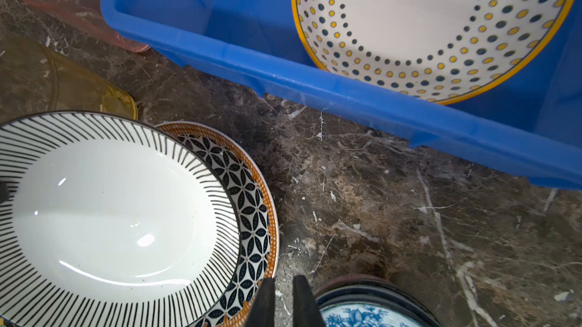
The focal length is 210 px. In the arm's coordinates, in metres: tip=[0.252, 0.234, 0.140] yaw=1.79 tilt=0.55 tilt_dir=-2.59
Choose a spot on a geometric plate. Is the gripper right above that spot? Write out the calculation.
Geometric plate: pixel (249, 228)
Going straight down, the gripper lands at: (307, 224)
Gap right in the image ≈ -0.057 m
Gap up in the image ≈ -0.002 m
Image right, in the arm's axes = (cos(yaw), sin(yaw)) = (cos(1.79), sin(1.79)) = (-0.217, 0.976)
Image up, in the arm's axes = (-sin(yaw), cos(yaw)) = (-0.976, -0.217)
Move = gap right × image right + gap up × image up = -0.057 × (-0.217, 0.976) + (-0.002) × (-0.976, -0.217) = (0.014, -0.055) m
New position = tip + move = (0.252, 0.234) + (0.014, -0.055) = (0.266, 0.179) m
Length of the move = √(0.014² + (-0.055)²) = 0.057 m
Lined up (within 0.02 m)? 0.057 ≥ 0.02, so no
